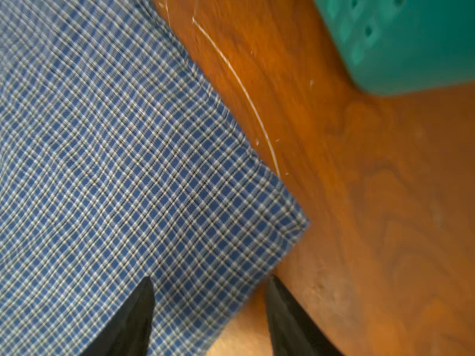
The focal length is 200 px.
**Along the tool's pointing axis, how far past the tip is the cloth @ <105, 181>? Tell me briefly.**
Around 3.5 cm forward.

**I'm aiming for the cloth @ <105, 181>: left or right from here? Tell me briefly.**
From what I can see, left.

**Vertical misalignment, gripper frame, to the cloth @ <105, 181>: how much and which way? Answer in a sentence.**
Nudge it 3.5 cm up.

